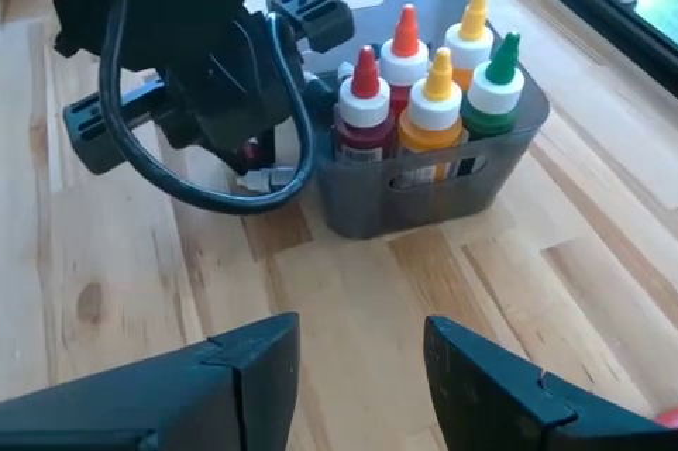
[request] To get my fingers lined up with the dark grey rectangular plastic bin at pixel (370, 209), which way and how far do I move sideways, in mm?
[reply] 17 to the right
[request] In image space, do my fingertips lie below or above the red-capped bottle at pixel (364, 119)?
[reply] below
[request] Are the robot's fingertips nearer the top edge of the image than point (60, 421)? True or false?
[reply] true
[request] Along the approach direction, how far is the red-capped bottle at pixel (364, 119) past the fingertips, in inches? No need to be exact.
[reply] 6
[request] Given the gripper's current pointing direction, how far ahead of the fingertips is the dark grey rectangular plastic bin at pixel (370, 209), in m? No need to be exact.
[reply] 0.17
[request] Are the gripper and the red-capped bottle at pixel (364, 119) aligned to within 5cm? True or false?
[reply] true
